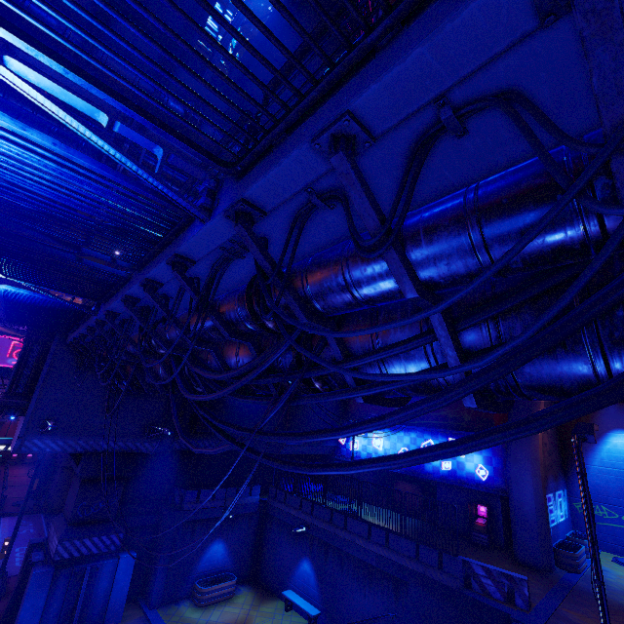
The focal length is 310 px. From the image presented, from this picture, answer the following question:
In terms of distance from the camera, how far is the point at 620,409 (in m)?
19.1

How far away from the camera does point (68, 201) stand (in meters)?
4.50

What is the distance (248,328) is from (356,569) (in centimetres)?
1572

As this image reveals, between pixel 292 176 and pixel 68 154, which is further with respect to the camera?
pixel 68 154

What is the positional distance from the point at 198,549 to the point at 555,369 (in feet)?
70.0

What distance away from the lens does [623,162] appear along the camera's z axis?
1668 mm

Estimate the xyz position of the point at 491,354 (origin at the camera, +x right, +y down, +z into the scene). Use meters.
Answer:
(1.01, 0.24, 1.76)

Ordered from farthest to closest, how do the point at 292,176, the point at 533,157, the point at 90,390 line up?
1. the point at 90,390
2. the point at 292,176
3. the point at 533,157

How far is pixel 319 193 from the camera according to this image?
333 cm

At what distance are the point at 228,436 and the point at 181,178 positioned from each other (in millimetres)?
7367

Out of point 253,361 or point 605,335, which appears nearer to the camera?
point 605,335

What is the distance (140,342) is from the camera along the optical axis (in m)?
7.29

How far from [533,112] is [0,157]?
5.31 m

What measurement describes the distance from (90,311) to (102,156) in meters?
4.40

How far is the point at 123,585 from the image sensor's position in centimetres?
1491

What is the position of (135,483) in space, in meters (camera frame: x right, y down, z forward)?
(-10.03, 9.70, 17.69)

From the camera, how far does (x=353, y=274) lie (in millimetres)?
3355

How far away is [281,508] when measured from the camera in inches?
767

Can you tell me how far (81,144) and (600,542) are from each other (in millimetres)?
29936

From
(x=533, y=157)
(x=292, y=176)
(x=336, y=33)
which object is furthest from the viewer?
(x=292, y=176)

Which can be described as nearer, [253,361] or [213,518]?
[253,361]

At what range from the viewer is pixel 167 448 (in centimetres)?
1867

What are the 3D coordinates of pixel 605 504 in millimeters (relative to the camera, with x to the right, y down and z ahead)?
(17327, 11350, 18391)
